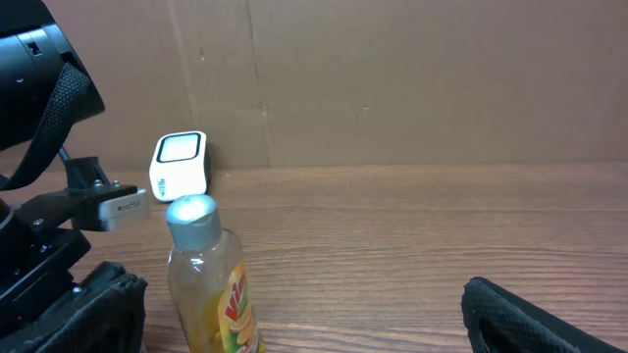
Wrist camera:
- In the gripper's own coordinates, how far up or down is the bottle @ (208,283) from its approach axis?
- 3.0 inches down.
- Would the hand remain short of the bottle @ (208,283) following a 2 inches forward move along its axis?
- Yes.
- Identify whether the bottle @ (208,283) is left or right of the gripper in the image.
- Left.
